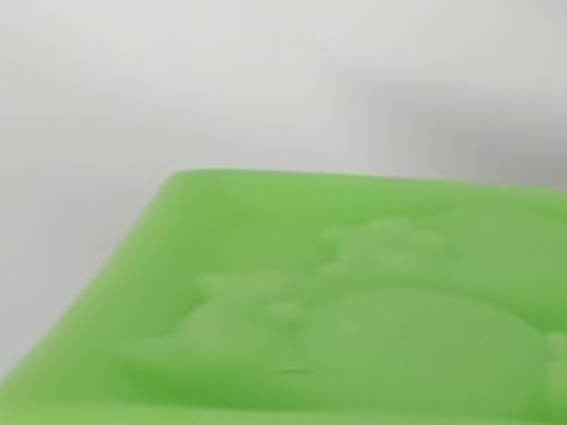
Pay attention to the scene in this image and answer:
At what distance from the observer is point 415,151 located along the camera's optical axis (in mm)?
166

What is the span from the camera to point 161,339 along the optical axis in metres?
0.080

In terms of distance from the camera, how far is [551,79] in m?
0.160

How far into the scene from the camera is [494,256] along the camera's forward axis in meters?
0.092

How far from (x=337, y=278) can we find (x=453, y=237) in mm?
13

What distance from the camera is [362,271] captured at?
9.0 cm

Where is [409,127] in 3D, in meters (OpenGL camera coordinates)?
(0.019, 0.013, -0.165)

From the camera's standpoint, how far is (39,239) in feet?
0.584

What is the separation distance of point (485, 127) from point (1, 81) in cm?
7.4

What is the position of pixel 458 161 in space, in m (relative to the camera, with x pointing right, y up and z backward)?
(0.027, 0.008, -0.165)

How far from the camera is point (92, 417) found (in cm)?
7.2

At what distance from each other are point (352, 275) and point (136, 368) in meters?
0.020

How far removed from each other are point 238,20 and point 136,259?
0.079 metres

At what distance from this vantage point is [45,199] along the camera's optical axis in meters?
0.176
